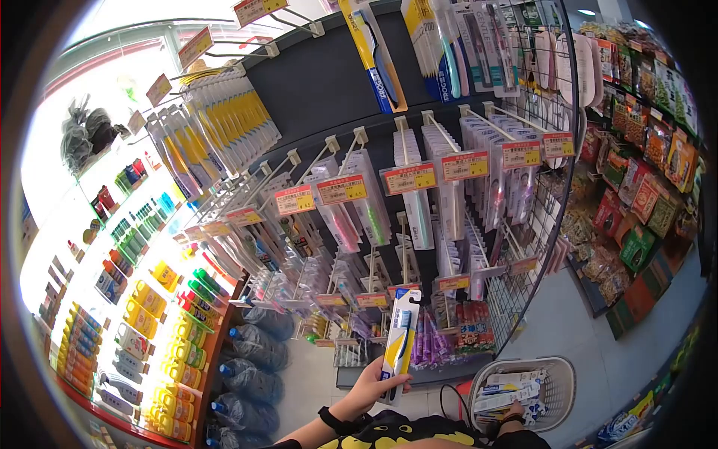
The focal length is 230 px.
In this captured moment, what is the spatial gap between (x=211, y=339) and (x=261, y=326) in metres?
0.373

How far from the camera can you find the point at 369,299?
0.534m

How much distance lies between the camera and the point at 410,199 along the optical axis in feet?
1.479

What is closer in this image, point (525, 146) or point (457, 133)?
point (525, 146)

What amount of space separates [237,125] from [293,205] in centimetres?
26.3

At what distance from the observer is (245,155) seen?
439mm

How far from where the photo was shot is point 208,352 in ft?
3.320

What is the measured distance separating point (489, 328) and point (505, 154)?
0.951m

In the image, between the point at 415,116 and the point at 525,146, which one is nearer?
the point at 525,146

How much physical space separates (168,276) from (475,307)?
171.5 centimetres

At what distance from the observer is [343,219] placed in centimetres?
51.3

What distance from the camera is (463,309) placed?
1.028 metres

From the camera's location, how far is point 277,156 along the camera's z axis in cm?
60.5

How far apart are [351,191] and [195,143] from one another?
413mm

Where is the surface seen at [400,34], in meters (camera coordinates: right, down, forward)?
(0.080, -0.438, 0.394)

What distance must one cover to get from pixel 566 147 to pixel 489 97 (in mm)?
299

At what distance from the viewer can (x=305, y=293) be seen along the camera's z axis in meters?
0.640

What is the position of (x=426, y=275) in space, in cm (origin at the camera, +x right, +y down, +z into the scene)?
(31.5, 26.3, 113.7)

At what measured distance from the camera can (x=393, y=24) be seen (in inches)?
14.96

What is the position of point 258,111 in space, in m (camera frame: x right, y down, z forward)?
(-0.274, -0.289, 0.491)
